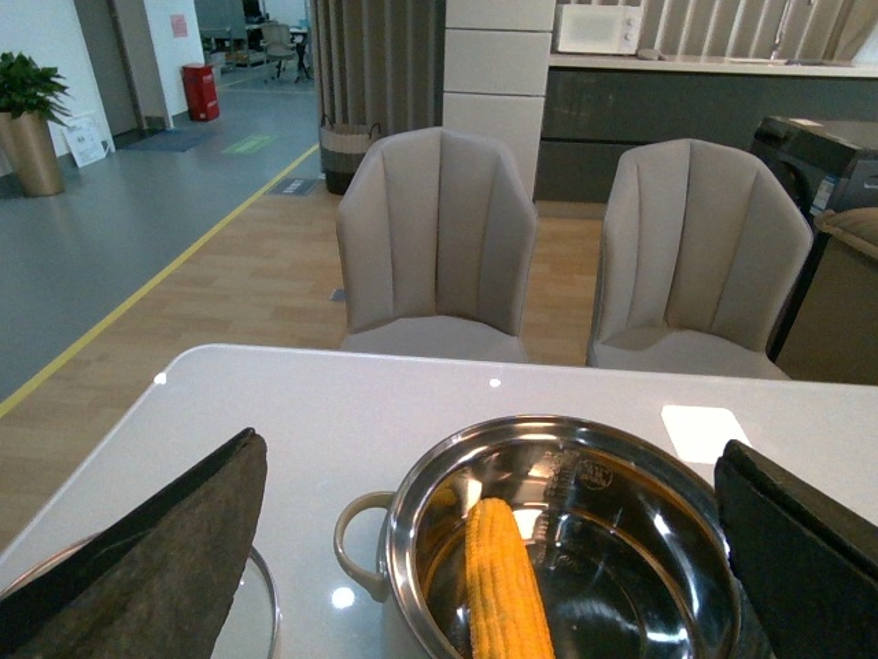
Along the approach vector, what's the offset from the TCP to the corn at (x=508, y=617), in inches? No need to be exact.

5 inches

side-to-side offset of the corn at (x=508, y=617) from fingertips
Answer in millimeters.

32 millimeters to the right

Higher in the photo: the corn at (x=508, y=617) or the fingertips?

the fingertips

